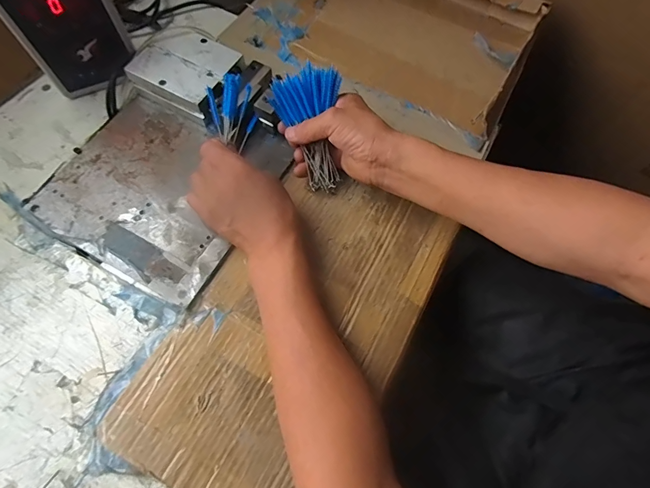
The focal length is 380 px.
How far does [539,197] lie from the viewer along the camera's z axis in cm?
32.8

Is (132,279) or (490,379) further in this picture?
(490,379)

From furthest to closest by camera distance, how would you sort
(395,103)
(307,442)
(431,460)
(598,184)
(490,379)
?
(395,103) > (490,379) > (431,460) > (598,184) > (307,442)

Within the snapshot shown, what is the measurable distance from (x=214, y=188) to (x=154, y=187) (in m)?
0.11

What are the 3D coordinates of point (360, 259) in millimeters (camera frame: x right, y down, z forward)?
(39, 17, 418)

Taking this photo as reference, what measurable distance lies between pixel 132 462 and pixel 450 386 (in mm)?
345

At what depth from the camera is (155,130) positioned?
1.548ft

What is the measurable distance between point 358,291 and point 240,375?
0.484ft

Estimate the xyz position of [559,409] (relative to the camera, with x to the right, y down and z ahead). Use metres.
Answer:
(0.245, 0.173, 0.393)

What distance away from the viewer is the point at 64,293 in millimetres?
397

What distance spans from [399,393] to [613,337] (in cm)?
26.4

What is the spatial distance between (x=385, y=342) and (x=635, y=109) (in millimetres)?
706

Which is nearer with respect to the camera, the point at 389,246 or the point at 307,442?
the point at 307,442

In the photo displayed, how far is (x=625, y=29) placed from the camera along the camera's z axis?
60.5 centimetres

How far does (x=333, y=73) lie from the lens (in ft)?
1.28

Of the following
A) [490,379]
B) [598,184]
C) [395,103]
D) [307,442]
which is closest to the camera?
[307,442]

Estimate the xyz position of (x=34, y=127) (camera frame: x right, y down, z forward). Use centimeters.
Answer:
(-37.3, -15.0, 48.2)

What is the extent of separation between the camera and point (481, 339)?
1.575 feet

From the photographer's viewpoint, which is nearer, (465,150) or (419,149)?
(419,149)

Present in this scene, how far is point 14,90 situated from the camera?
525mm

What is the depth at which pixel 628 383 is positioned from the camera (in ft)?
1.22

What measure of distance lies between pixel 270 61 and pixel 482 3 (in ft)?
1.16

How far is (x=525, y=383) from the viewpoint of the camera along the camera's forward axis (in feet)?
1.43
